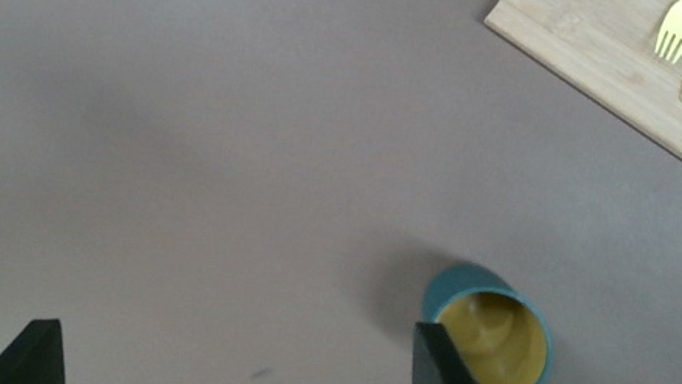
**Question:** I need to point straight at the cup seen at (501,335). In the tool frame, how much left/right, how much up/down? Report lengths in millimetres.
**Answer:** 194 millimetres to the right, 131 millimetres down

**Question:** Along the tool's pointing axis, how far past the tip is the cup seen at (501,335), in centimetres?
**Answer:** approximately 30.7 centimetres

